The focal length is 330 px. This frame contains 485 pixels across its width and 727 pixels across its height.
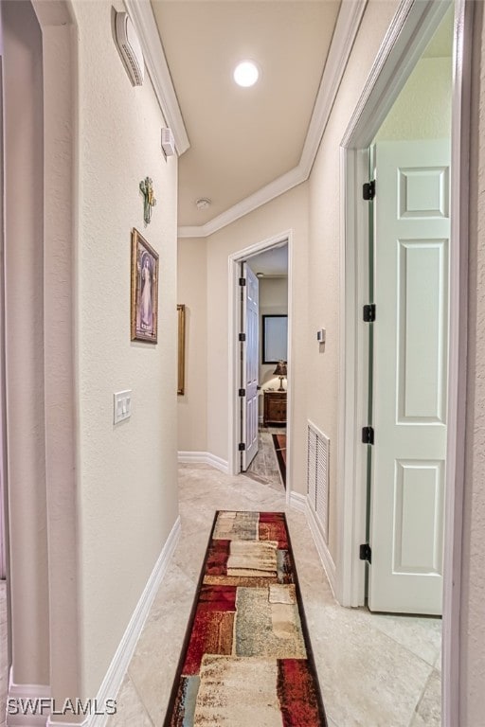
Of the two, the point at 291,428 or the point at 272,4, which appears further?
the point at 291,428

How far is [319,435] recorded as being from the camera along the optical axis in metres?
2.19

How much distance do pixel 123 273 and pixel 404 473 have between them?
1.54 m

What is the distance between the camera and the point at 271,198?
3.04m

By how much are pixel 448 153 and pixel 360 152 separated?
1.25 feet

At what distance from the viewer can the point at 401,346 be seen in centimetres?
155

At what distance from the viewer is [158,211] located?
1.88 metres

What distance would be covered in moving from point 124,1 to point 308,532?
304cm

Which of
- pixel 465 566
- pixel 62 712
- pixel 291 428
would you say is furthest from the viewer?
pixel 291 428

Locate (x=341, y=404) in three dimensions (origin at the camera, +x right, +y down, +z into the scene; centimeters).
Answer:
(49, 20, 165)

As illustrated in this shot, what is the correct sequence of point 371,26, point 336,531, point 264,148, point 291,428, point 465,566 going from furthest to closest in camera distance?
1. point 291,428
2. point 264,148
3. point 336,531
4. point 371,26
5. point 465,566

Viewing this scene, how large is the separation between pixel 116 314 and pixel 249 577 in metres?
1.60

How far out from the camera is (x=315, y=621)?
156 cm

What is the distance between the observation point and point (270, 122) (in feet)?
7.18

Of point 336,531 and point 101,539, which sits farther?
point 336,531

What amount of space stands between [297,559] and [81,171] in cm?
224

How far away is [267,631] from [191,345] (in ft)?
9.67

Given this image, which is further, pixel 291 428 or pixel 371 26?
pixel 291 428

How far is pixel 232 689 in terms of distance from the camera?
1.22 m

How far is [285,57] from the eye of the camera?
1.72 metres

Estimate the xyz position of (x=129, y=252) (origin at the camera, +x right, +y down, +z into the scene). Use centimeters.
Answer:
(-48, -47, 142)

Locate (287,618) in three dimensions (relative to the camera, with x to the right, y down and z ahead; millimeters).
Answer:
(213, 1206, 1575)

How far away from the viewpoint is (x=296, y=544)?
2.24 metres
